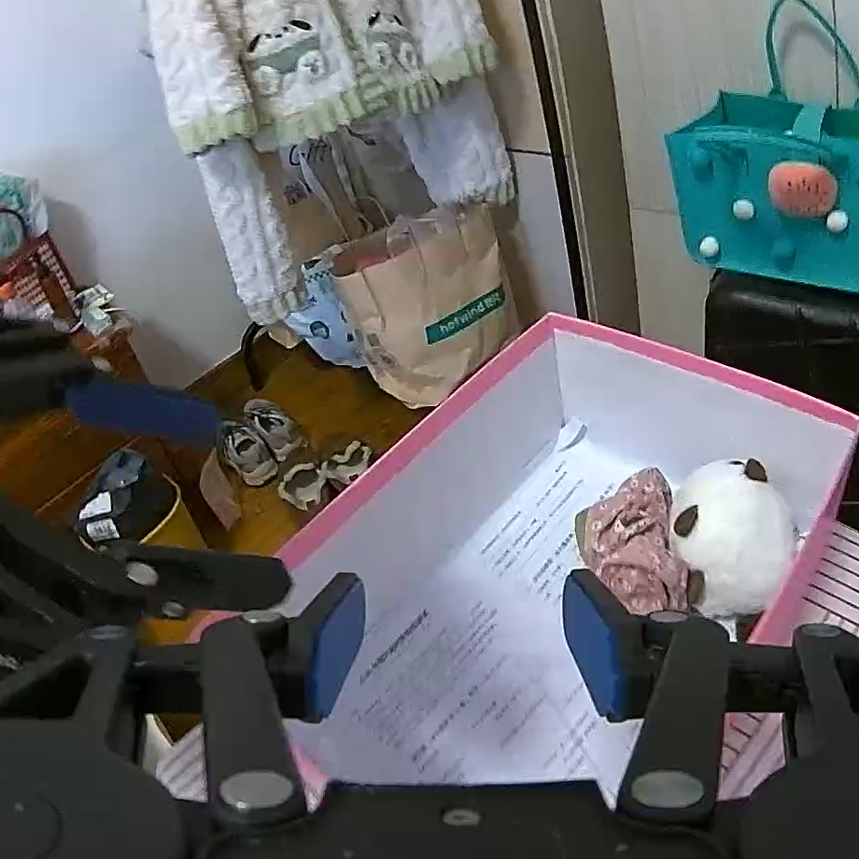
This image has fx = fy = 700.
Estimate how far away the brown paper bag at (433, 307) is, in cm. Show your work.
Physical span: about 31.1 cm
Endpoints: (355, 330), (507, 286)
Apparent span = sqrt((507 - 355)^2 + (330 - 286)^2) = 158 px
Distance = focal length * physical span / apparent span = 700 * 31.1 / 158 = 137.8 cm
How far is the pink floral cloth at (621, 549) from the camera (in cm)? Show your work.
Physical span: about 4.4 cm
Endpoints: (584, 558), (667, 539)
Apparent span = sqrt((667 - 584)^2 + (558 - 539)^2) = 85 px
Distance = focal length * physical span / apparent span = 700 * 4.4 / 85 = 36.2 cm
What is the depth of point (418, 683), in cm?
38.2
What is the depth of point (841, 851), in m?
0.042
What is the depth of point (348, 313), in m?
1.320
